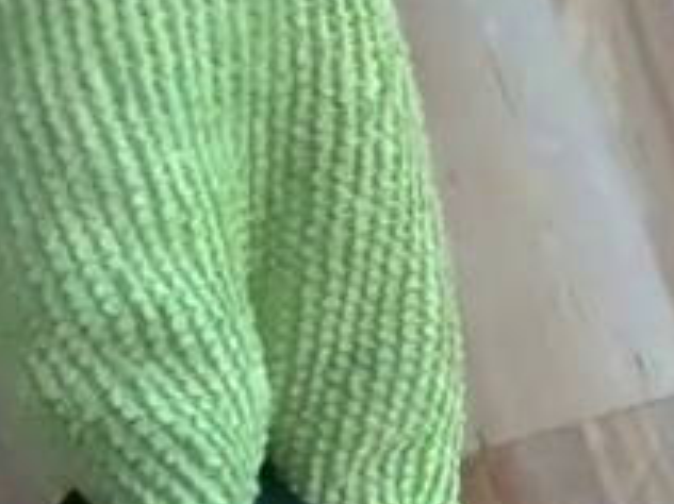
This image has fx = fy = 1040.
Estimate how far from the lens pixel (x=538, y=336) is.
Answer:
about 11.6 cm
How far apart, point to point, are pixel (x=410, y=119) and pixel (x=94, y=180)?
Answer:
about 3.3 cm
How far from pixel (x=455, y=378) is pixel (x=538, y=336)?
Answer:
about 1.4 cm
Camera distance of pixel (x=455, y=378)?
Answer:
about 10.6 cm
